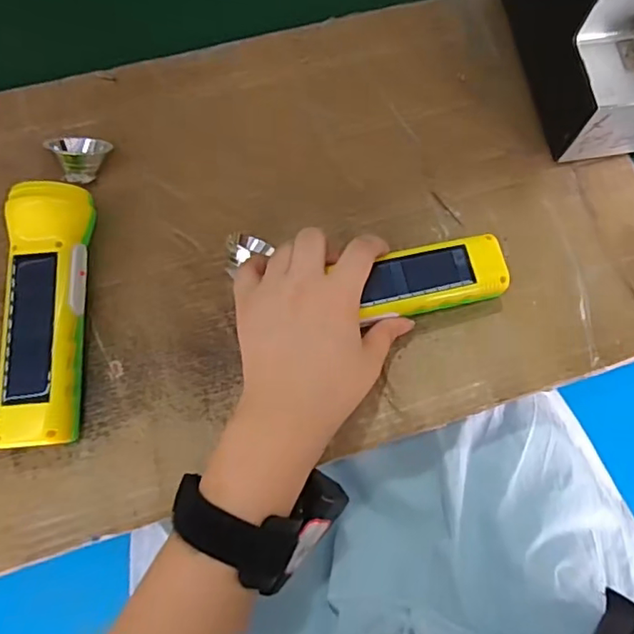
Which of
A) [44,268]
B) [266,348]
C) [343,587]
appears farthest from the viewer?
[343,587]

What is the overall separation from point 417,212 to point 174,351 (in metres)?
0.200

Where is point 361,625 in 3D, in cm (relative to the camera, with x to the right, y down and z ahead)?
(3.3, 20.9, 41.2)

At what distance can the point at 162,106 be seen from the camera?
437 millimetres

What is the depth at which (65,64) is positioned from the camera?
85.7 cm

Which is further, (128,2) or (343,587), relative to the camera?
(128,2)

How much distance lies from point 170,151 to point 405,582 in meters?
0.364

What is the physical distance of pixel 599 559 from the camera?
0.417 metres

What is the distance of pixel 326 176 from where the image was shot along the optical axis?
42.1cm

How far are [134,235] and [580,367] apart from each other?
0.330 m

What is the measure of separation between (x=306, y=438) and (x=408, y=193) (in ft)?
0.667

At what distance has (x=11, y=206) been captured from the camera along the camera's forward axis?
14.79 inches

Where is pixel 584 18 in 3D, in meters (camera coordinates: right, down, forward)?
(0.175, -0.196, 0.331)

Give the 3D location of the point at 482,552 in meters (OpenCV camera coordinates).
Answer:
(0.119, 0.166, 0.413)

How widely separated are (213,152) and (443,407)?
0.254 metres

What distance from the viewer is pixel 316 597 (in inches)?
16.67

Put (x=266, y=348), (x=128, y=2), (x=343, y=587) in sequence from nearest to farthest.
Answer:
(x=266, y=348), (x=343, y=587), (x=128, y=2)

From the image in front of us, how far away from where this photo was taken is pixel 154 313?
40.2cm

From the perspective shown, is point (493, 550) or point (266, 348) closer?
point (266, 348)

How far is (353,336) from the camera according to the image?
328 millimetres

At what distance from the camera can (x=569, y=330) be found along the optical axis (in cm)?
38.6

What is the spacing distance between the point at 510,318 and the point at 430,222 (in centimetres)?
9.1
